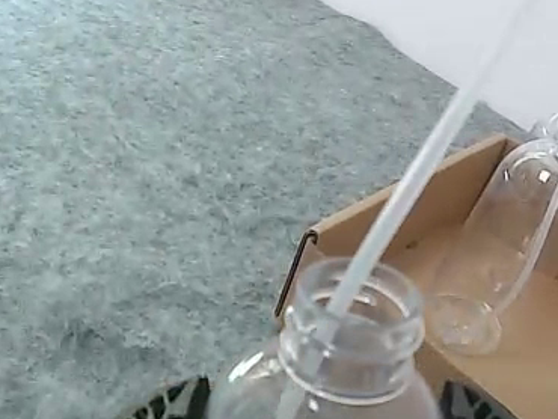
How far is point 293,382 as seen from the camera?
11.3 cm

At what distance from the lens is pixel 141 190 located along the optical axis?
317 millimetres

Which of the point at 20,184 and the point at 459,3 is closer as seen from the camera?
the point at 20,184

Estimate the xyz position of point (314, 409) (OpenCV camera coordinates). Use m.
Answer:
(0.006, 0.033, 0.110)

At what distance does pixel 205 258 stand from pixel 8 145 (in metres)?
0.112

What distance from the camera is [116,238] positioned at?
0.296m

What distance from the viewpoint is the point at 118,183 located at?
1.040ft

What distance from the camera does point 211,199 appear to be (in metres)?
0.323

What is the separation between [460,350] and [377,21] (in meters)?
0.284

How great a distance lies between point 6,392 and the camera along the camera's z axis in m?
0.233

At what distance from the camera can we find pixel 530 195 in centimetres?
24.7

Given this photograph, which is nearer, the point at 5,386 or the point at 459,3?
the point at 5,386

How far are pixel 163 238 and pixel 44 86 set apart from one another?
0.401ft

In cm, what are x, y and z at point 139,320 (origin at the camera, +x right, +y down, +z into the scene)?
(-5.5, 4.4, 26.8)

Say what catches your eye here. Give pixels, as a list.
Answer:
- clear bottle [324, 416]

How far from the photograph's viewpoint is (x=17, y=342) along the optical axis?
24.9 cm

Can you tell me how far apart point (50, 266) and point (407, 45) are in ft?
1.020
